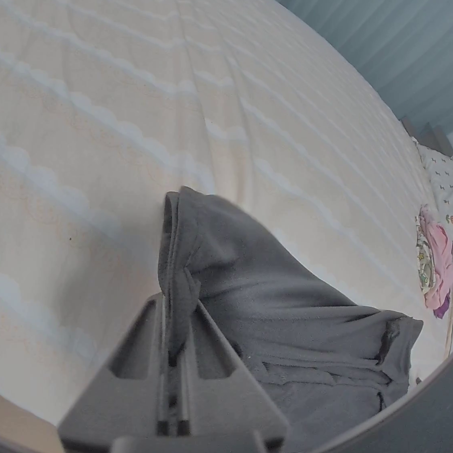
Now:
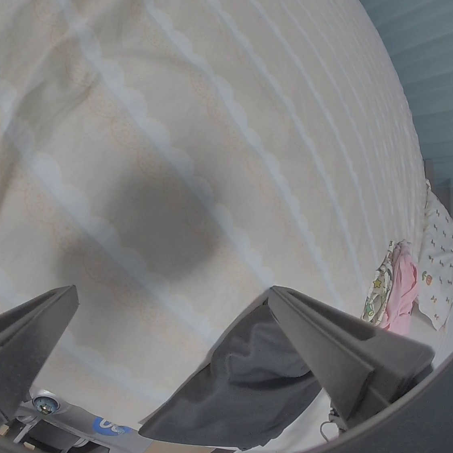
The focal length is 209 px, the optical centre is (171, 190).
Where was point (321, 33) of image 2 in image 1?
[318, 93]
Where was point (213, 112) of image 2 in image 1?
[319, 226]
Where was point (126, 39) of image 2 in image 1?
[264, 203]
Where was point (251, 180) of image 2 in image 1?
[347, 254]
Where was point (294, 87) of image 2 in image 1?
[335, 164]
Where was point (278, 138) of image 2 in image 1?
[345, 213]
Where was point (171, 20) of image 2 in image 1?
[270, 165]
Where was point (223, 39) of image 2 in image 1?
[296, 160]
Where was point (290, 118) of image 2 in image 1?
[344, 192]
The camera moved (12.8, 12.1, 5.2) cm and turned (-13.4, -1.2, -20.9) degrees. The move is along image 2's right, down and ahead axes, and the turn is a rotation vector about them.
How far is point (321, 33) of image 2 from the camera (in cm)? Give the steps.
Match in image 1: (318, 93)
Lens distortion: too large to triangulate
Estimated depth ≈ 26.7 cm
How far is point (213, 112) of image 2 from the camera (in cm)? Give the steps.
Match in image 1: (319, 226)
Lens distortion: too large to triangulate
Estimated depth ≈ 17.2 cm
